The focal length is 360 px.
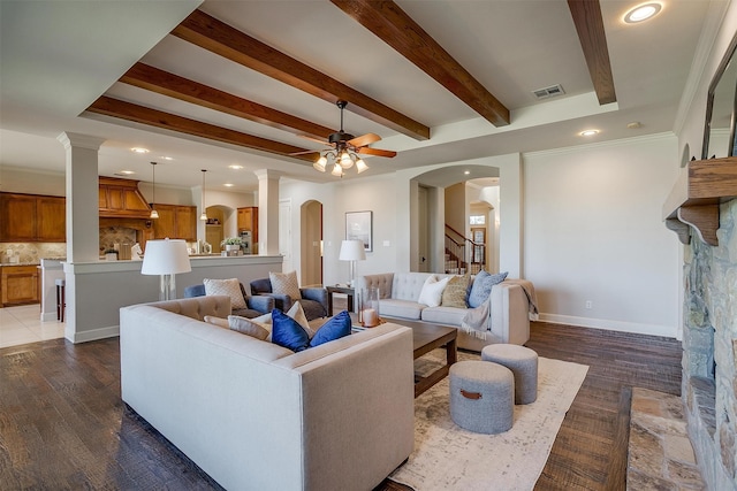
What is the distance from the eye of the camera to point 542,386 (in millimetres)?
3104

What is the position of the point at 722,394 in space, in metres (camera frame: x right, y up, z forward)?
(1.62, -0.68, 1.65)

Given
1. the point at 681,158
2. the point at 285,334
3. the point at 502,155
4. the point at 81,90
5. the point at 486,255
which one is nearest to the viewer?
the point at 285,334

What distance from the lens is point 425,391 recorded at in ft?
9.99

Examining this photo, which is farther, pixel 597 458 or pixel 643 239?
pixel 643 239

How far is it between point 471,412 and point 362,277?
282 cm

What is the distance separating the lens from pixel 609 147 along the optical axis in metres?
4.97

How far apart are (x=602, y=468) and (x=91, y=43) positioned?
163 inches

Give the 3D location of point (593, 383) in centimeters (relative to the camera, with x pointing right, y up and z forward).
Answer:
(199, -122, 320)

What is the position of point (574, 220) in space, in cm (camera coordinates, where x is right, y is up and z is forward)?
(301, 37, 529)

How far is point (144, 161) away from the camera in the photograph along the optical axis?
6680 mm

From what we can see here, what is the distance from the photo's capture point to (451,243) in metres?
9.73

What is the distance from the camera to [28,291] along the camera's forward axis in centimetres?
705

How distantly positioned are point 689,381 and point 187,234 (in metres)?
10.1

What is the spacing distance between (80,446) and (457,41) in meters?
3.88

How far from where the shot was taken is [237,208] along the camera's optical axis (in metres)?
10.4

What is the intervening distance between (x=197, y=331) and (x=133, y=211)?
7906 millimetres

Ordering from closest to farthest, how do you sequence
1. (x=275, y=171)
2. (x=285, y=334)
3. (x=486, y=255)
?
(x=285, y=334) < (x=275, y=171) < (x=486, y=255)

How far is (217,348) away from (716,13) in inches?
133

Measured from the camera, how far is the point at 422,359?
385 centimetres

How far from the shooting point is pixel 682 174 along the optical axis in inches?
62.8

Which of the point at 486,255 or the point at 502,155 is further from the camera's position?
the point at 486,255

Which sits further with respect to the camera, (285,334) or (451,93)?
(451,93)
